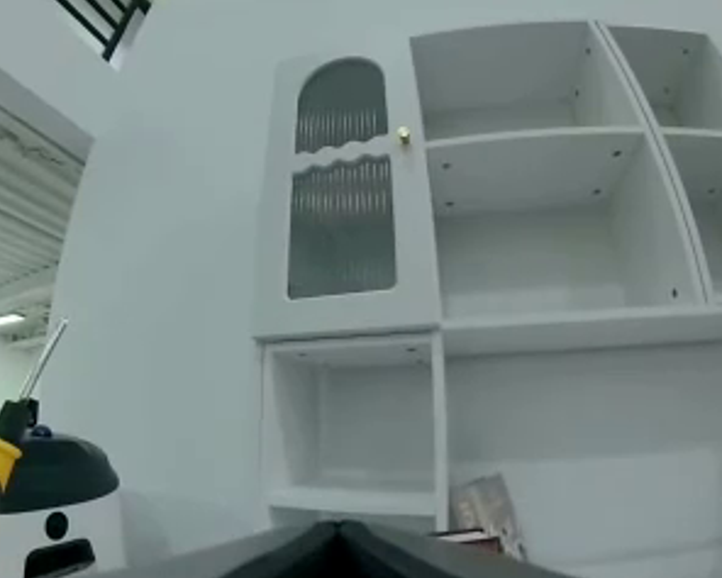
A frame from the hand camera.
Which is nearer to us in this shot, the spot at pixel x=23, y=342 or the spot at pixel x=257, y=340?
the spot at pixel x=257, y=340
distance from camera to the spot at pixel x=40, y=449?
51.1 centimeters
Estimate, in the real 3D scene, the distance from the spot at pixel x=428, y=467 to the spot at pixel x=257, y=340.
43.0 centimeters
From this vantage point, how far off is the spot at pixel x=428, y=467?
69.0 centimeters
How far off is the spot at pixel x=291, y=269 from whoever took this picture?
61.6 centimeters
Checking: how far is the spot at pixel x=23, y=342 from the spot at pixel x=291, y=269?
689.7 centimeters
what is distance of the spot at pixel x=118, y=264 to the camera
114.8 centimeters
At what distance from the camera does the spot at pixel x=162, y=481 appear?
84.5 centimeters
